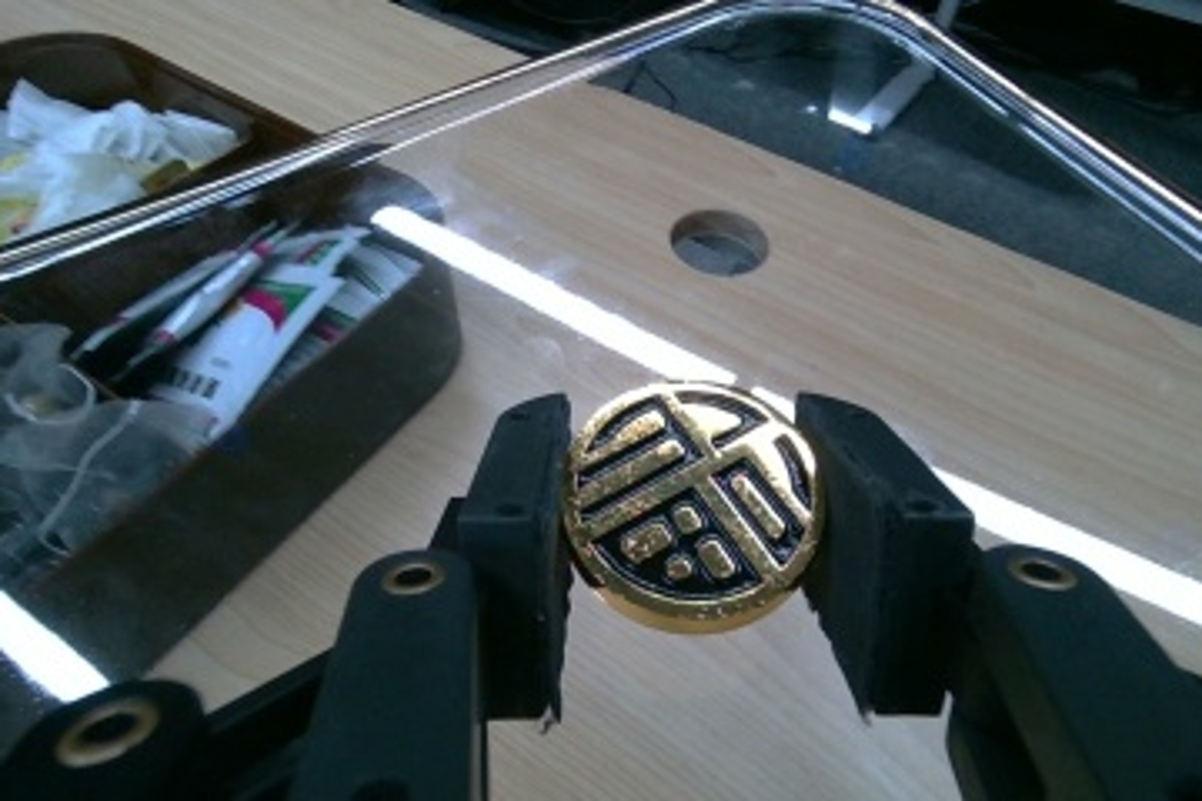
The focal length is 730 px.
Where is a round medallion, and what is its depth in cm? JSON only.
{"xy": [692, 495], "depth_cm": 8.2}
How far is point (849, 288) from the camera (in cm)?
34.8
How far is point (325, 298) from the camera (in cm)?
25.4
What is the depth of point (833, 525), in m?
0.082
